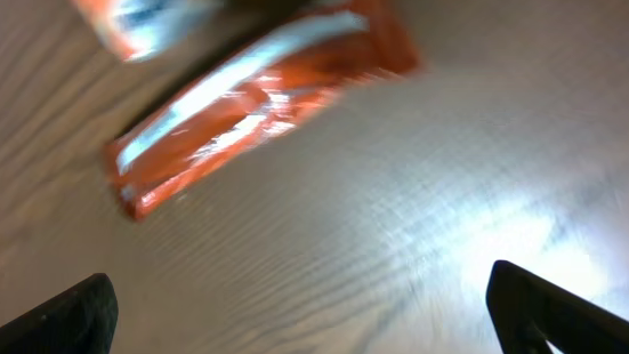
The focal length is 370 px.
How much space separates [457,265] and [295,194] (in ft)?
0.320

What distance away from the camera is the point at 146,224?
23.6 cm

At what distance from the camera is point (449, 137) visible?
0.617ft

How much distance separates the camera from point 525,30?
16.7 cm

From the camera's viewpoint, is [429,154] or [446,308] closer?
[429,154]

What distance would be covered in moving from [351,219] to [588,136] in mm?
120

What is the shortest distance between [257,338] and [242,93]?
6.51 inches

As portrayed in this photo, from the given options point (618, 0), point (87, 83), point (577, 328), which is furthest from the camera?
point (87, 83)

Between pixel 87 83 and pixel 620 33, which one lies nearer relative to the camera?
pixel 620 33

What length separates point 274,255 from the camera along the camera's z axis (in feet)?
0.746

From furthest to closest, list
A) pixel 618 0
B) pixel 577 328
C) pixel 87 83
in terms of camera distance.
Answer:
pixel 87 83
pixel 618 0
pixel 577 328

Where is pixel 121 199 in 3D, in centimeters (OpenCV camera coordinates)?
(-12.5, 1.4, 23.3)

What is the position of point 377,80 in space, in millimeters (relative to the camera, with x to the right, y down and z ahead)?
(31, -48, 184)

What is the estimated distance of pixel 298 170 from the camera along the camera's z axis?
0.678 ft

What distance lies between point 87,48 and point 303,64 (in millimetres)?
130

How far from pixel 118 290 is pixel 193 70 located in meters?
0.171

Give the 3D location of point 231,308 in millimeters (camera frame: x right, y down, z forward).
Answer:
(-56, 88, 246)

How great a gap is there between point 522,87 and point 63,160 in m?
0.267

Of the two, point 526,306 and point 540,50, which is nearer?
point 526,306

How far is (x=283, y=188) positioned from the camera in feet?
0.695

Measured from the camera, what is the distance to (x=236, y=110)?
190mm

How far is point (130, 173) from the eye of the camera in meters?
0.214

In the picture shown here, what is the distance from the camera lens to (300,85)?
18.0 cm
